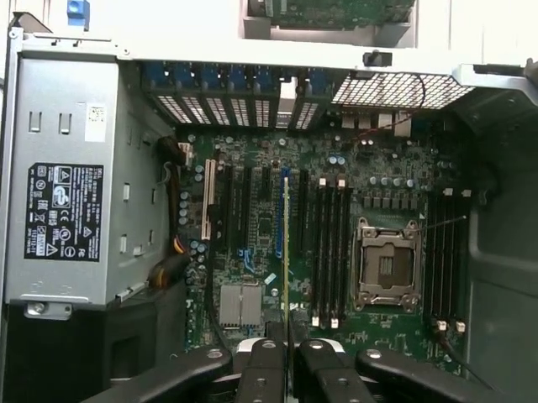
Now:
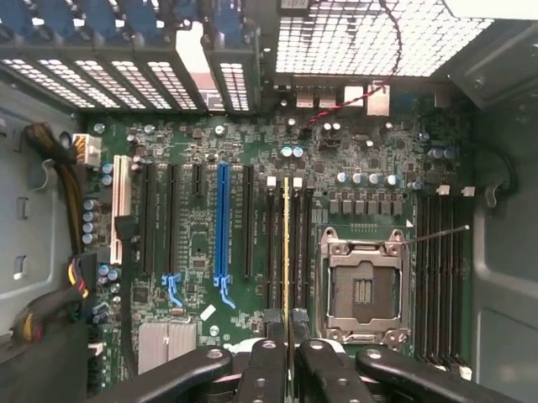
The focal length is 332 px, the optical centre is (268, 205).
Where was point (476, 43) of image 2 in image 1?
[473, 93]
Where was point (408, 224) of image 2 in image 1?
[421, 216]
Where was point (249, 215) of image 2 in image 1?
[303, 206]
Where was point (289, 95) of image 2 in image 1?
[336, 118]
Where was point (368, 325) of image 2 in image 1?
[389, 290]
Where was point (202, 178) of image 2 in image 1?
[269, 178]
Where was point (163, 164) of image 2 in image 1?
[239, 166]
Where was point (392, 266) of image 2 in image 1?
[408, 247]
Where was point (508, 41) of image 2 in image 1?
[494, 95]
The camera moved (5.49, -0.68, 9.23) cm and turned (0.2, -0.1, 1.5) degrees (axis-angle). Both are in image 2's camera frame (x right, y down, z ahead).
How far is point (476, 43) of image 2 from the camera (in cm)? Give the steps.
Match in image 1: (473, 93)
Lens distortion: small
With the camera's turn undone = (473, 93) rotated by (-0.2, 0.1, -1.5) degrees = (471, 89)
Disparity in y = 89 - 43 = 46 px
Pixels from centre = 89 - 205 = -116 px
Depth = (focal length * move down - pixels from centre * move ahead) / disparity = (332 * (-0.68) - (-116) * 9.23) / 46 = (-225.76 - (-1070.68)) / 46 = 844.92 / 46 = 18.4 cm
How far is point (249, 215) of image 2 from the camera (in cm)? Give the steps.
Match in image 1: (303, 206)
Lens distortion: small
With the camera's turn undone = (303, 206) rotated by (-0.2, 0.1, -1.5) degrees = (304, 206)
Disparity in x = 304 - 249 = 55 px
Pixels from centre = 304 - 268 = 36 px
Depth = (focal length * move right - pixels from centre * move ahead) / disparity = (332 * 5.49 - 36 * 9.23) / 55 = (1822.68 - 332.28) / 55 = 1490.4 / 55 = 27.1 cm
